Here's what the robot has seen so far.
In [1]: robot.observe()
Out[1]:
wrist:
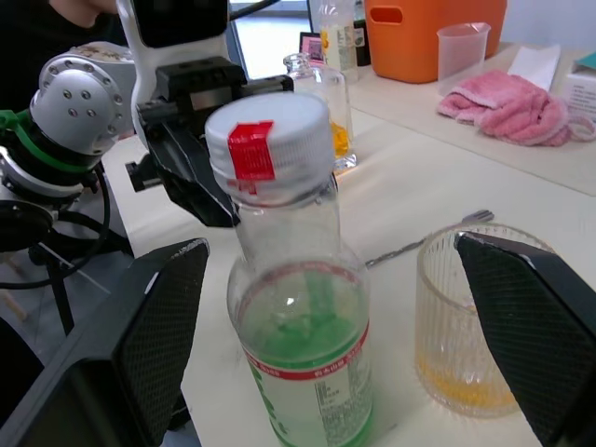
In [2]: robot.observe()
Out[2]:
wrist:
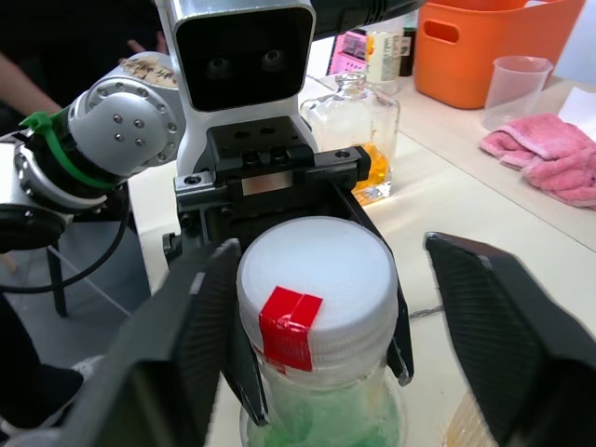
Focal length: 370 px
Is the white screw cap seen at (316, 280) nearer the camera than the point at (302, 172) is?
yes
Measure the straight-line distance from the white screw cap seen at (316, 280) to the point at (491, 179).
442 millimeters
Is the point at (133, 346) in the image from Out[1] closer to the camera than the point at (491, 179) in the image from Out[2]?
yes
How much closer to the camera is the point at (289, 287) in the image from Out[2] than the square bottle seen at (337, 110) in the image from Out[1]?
330 millimeters
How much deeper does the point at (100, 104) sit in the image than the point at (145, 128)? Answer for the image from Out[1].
78 millimeters
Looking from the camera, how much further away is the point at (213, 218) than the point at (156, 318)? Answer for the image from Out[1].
55 millimeters
